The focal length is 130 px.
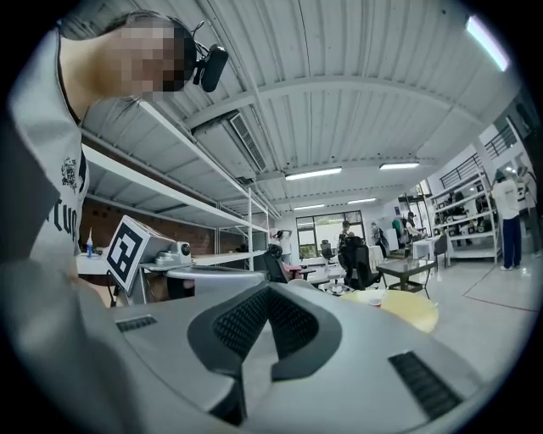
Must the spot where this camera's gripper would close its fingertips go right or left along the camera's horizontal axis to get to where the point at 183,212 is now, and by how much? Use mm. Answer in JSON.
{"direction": "left", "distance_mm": 708}

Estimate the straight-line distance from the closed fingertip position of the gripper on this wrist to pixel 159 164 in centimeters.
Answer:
128.9

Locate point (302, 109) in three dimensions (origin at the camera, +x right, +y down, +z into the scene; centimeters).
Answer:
(39.3, -138.3, 137.7)

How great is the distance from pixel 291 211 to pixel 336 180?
7.408 ft

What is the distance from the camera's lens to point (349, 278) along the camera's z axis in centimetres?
161.1

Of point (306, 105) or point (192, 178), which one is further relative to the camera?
point (306, 105)

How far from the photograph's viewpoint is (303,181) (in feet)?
11.078

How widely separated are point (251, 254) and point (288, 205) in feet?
11.053

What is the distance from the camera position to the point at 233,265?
6.753 ft

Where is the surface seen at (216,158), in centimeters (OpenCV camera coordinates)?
(-86.1, -87.4, 180.3)

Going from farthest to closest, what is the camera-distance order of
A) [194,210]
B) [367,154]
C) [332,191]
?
[332,191], [367,154], [194,210]

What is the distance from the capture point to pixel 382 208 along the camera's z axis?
4.510 m

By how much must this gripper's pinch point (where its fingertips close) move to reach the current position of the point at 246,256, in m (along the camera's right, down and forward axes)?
(-0.297, 0.430, 1.340)

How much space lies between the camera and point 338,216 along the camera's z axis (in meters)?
4.793

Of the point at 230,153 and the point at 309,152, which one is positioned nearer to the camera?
the point at 230,153

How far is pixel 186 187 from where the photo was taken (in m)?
1.275

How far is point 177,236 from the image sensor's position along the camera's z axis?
3.792 feet

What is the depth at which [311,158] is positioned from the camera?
7.855 ft

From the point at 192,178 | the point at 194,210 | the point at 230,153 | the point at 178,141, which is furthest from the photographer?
the point at 230,153

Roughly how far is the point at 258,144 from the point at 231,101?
93.7 centimetres

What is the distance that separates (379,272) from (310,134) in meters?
2.327

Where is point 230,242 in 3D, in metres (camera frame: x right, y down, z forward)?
(-0.725, 0.462, 2.127)

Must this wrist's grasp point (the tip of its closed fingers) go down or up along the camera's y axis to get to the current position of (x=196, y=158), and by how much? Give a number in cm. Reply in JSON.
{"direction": "up", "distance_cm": 49.8}

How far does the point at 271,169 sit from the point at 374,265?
3617 mm

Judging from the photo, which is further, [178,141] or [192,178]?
[192,178]

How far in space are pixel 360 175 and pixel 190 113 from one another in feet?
12.953

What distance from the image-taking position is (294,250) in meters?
4.908
